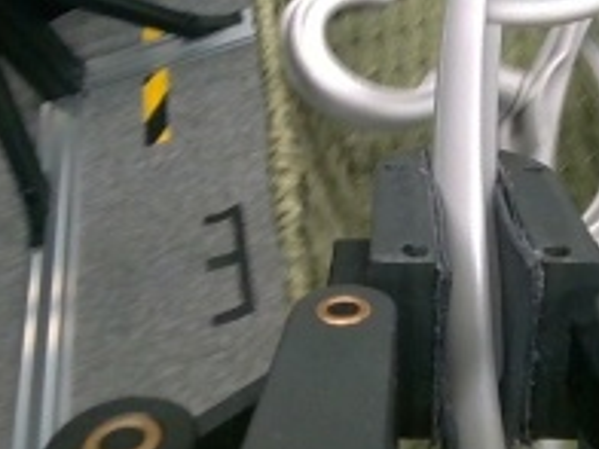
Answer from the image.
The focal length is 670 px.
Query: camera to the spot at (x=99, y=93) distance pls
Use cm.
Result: 133.6 centimeters
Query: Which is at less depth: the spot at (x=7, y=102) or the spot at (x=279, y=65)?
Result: The spot at (x=279, y=65)
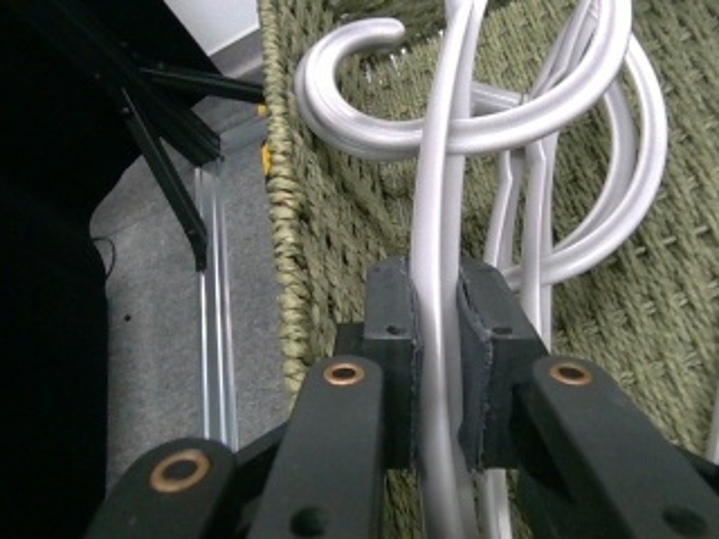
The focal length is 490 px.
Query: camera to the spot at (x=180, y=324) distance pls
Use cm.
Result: 114.7 centimeters
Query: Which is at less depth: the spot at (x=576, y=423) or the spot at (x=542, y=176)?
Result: The spot at (x=576, y=423)
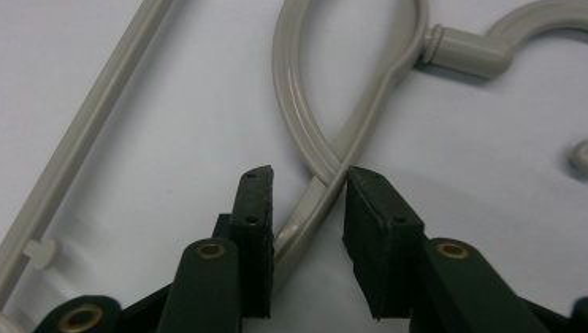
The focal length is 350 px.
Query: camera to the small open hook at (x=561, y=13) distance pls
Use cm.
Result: 12.1 centimeters
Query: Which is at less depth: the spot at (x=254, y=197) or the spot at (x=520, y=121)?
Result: The spot at (x=254, y=197)
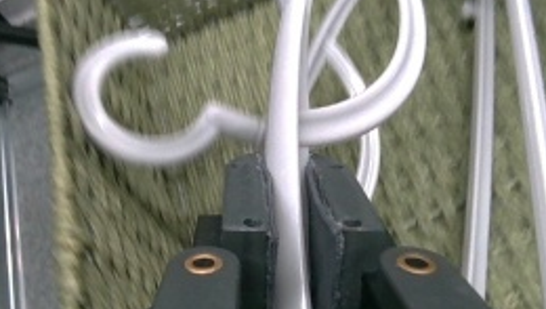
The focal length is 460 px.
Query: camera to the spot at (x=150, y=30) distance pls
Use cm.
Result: 29.9 centimeters
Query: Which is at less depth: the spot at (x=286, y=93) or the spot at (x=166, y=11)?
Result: The spot at (x=286, y=93)
